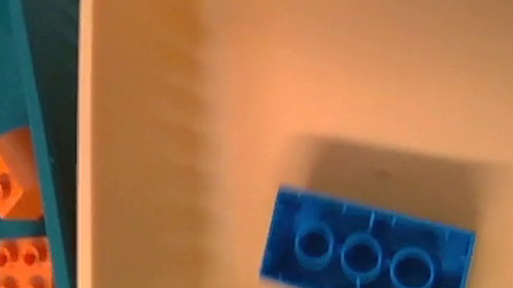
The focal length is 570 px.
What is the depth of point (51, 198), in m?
0.18
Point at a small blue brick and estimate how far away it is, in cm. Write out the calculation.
Position in the image: (383, 262)
Edges: (269, 236), (466, 283)
Size in the image = √((466 − 269)² + (283 − 236)²) = 203 px
Real size ≈ 6.0 cm
Depth = focal length × real size ÷ size in the image = 570 × 6.0 ÷ 203 = 16.8 cm
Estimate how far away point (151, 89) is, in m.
0.21
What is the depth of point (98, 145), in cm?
18.2
